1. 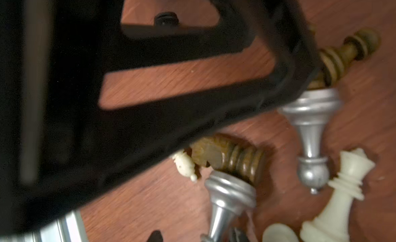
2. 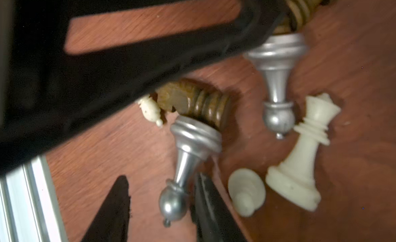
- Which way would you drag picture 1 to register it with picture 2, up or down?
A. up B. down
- A
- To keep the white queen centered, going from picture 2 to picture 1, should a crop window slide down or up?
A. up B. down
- B
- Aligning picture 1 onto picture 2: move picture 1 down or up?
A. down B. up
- B
